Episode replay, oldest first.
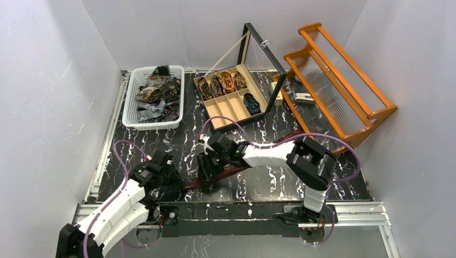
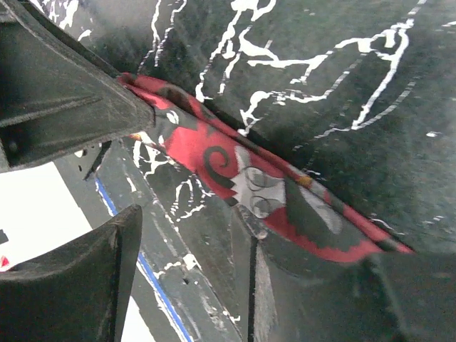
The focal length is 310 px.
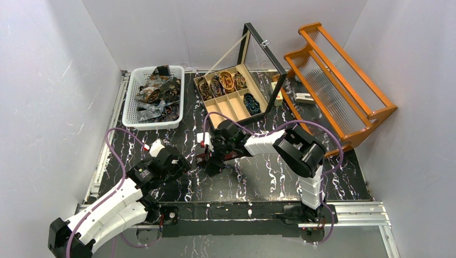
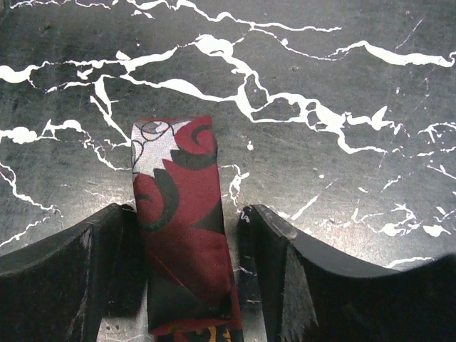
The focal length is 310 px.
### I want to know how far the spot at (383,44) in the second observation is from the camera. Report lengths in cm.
The depth of the spot at (383,44) in the second observation is 11.9cm.

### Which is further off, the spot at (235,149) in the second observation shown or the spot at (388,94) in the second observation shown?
Between the spot at (235,149) in the second observation shown and the spot at (388,94) in the second observation shown, the more distant from the lens is the spot at (235,149) in the second observation shown.

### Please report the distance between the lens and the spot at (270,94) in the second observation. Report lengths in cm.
The spot at (270,94) in the second observation has a depth from the camera of 15.2cm.

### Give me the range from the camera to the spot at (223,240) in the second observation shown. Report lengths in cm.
The distance between the lens and the spot at (223,240) in the second observation shown is 20.0cm.

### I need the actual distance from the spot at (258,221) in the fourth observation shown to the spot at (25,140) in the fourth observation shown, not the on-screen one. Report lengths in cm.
Taking depth into account, the spot at (258,221) in the fourth observation shown and the spot at (25,140) in the fourth observation shown are 12.4cm apart.

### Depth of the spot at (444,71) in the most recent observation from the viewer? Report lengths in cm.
The estimated depth of the spot at (444,71) in the most recent observation from the camera is 17.7cm.

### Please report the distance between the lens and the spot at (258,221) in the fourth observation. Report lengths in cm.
Looking through the camera, the spot at (258,221) in the fourth observation is about 13.3cm away.

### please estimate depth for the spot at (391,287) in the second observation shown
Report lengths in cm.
Measured from the camera, the spot at (391,287) in the second observation shown is 3.4cm away.

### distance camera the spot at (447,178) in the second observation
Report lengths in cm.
The spot at (447,178) in the second observation lies at roughly 12.0cm from the camera.

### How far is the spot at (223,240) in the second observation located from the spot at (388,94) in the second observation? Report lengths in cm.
The distance separating the spot at (223,240) in the second observation and the spot at (388,94) in the second observation is roughly 12.4cm.

